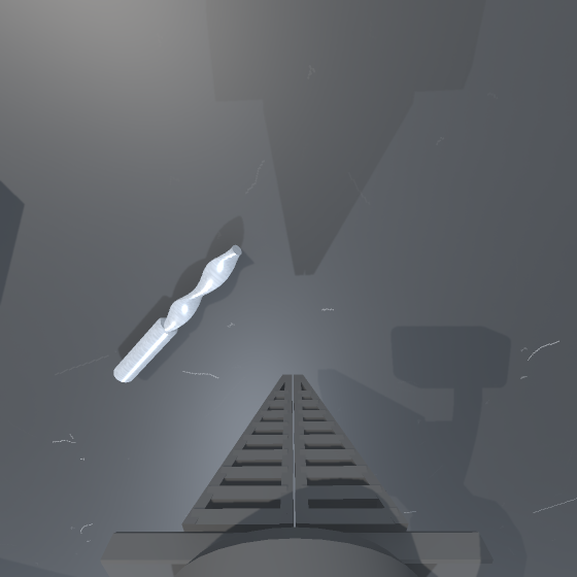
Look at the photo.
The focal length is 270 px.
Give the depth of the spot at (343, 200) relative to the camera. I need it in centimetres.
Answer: 13.1 centimetres
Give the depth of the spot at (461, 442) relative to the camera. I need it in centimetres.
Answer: 20.4 centimetres
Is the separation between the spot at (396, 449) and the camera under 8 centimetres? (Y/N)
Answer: N
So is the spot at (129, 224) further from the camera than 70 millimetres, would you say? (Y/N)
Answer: Y
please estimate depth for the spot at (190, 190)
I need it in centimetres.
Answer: 12.8 centimetres
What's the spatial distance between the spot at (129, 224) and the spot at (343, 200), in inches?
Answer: 4.2 inches
